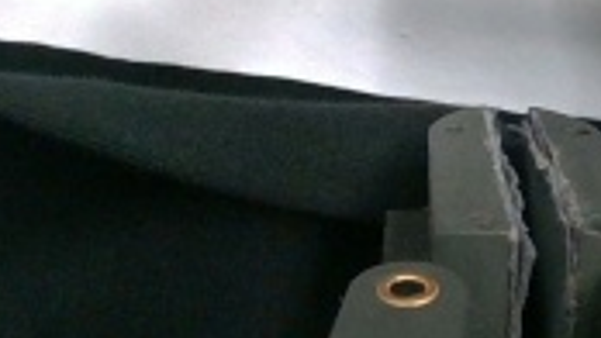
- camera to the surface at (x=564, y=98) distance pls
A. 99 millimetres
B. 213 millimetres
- B.
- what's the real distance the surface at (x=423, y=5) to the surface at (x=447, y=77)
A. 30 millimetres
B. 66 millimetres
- A.
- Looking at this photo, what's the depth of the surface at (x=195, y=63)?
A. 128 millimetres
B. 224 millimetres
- B.
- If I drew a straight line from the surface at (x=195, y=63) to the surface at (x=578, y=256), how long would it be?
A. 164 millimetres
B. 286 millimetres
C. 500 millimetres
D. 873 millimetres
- A.
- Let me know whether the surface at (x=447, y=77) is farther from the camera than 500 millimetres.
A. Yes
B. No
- B.
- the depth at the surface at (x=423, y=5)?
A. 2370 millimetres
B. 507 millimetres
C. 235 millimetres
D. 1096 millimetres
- C.
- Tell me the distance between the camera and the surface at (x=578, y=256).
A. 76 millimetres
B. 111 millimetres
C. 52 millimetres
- A.
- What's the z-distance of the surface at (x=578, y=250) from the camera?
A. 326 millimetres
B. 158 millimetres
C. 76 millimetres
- C.
